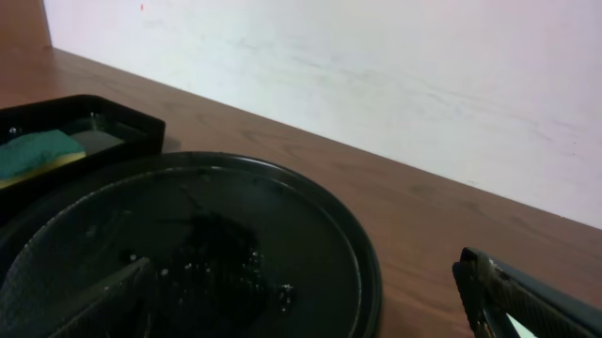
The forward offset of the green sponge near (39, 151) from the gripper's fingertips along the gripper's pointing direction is 265 millimetres.
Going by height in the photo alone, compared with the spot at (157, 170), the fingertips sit lower.
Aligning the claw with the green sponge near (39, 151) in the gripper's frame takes 315 millimetres to the left and 62 millimetres down.
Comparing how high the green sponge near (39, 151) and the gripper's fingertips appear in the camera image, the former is higher.
